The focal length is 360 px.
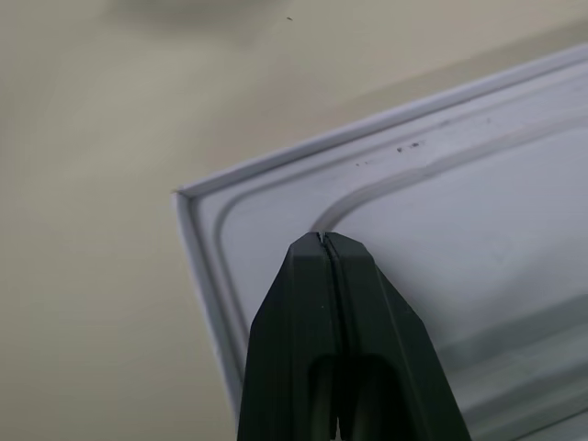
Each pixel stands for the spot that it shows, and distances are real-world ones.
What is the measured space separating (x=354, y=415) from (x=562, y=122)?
0.338 feet

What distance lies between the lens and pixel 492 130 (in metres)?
0.107

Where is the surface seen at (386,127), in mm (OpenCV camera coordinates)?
(29, -27, 106)

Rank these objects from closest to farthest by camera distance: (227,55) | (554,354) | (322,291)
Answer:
(322,291) → (554,354) → (227,55)

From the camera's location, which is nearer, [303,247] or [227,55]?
[303,247]

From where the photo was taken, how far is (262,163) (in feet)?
0.337

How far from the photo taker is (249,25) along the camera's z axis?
134 mm

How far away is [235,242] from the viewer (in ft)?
0.336

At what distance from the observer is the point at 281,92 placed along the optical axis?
4.75 inches

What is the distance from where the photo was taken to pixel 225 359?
0.294 feet

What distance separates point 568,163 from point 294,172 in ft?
0.257

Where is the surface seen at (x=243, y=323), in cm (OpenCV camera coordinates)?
(-1.2, 2.7, 9.6)

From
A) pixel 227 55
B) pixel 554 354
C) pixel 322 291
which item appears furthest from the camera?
pixel 227 55

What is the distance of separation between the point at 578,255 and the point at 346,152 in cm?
6.6

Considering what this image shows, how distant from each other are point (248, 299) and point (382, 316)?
0.045m

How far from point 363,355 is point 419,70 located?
10.2cm

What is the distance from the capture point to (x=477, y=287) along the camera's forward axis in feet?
0.317

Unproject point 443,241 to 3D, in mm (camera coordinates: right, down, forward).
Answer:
(43, 6, 101)

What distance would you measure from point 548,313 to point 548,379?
1.6cm

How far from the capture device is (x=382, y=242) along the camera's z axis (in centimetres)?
10.3

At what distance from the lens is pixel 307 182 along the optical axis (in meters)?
0.105

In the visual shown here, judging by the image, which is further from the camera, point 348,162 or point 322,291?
point 348,162

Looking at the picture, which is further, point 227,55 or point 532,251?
point 227,55
